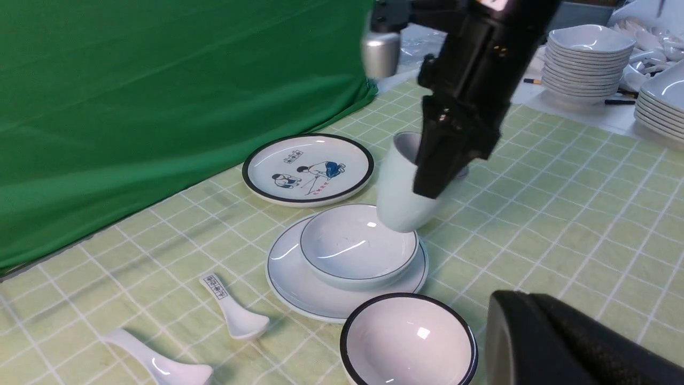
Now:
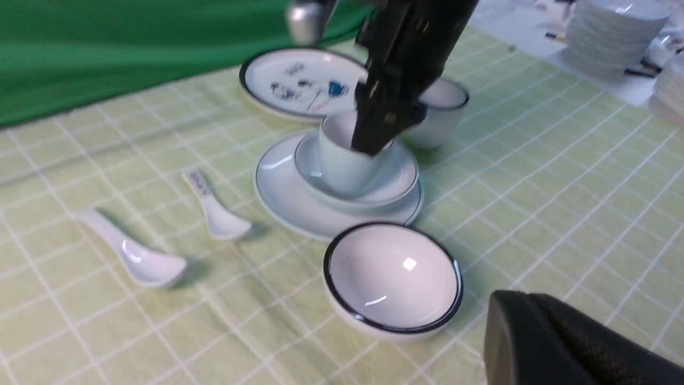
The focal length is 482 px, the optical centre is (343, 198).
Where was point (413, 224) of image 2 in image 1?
[423, 291]
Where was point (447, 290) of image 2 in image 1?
[462, 354]
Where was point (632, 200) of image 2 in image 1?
[634, 230]
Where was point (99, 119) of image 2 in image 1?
[118, 239]
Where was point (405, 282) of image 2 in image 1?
[423, 352]
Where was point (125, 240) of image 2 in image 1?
[154, 356]
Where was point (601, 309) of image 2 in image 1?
hidden
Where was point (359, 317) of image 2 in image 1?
out of view
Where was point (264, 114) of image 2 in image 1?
[268, 207]
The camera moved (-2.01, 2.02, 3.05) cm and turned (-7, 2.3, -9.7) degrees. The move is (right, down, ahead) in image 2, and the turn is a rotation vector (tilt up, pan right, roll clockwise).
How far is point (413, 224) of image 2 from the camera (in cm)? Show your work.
Match in image 1: (423, 291)
Lens distortion: small
With the camera's turn undone = (423, 291) rotated by (7, -2.3, 9.7) degrees = (391, 241)
Parallax in x = 391 - 413 = -22 px
Pixels from centre = 391 - 343 = 48 px
Depth = (focal length * move right - pixels from centre * move ahead) / parallax = (482 * (-2.01) - 48 * 3.05) / (-22) = (-968.82 - 146.4) / (-22) = -1115.22 / (-22) = 50.7 cm
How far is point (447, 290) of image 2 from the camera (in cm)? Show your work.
Match in image 1: (462, 354)
Lens distortion: small
With the camera's turn undone = (462, 354) rotated by (7, -2.3, 9.7) degrees = (416, 306)
Parallax in x = 416 - 447 = -31 px
Pixels from centre = 416 - 343 = 73 px
Depth = (focal length * move right - pixels from centre * move ahead) / parallax = (482 * (-2.01) - 73 * 3.05) / (-31) = (-968.82 - 222.65) / (-31) = -1191.47 / (-31) = 38.4 cm
